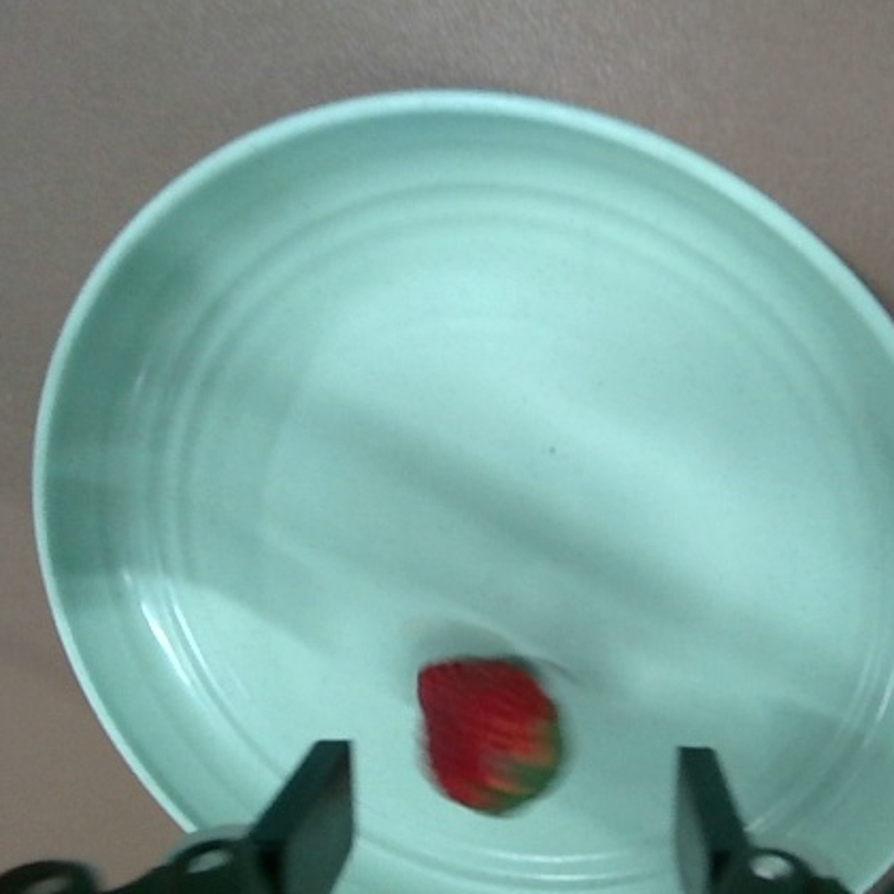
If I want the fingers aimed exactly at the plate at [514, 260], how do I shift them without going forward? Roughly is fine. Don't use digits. zero centimetres to the right, eleven centimetres up
